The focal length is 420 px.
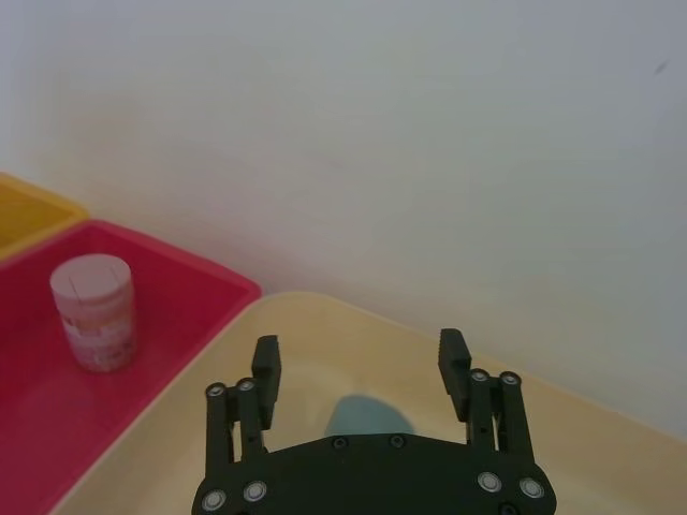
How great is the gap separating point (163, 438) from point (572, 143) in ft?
1.010

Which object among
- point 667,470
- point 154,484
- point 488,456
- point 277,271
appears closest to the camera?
point 488,456

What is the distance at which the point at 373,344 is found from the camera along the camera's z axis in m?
0.332

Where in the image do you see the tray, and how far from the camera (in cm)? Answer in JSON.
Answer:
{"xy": [359, 359], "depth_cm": 34.2}

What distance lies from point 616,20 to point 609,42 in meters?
0.010

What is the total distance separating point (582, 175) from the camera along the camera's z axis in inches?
10.48

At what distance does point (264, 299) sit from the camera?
31.7cm

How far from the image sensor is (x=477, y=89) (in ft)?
0.869

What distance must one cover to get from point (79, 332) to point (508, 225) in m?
0.314

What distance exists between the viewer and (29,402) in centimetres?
29.1

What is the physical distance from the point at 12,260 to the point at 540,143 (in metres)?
0.380

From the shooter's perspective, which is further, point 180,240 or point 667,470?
point 180,240

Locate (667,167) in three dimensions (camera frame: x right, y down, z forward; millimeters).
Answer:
(189, -53, 245)

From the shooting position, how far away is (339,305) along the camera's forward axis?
327 millimetres

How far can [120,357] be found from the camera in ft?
1.057

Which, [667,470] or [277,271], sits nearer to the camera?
[667,470]

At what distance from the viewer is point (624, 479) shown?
0.975 ft

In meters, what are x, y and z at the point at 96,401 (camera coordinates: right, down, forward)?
(-0.179, 0.104, 0.300)
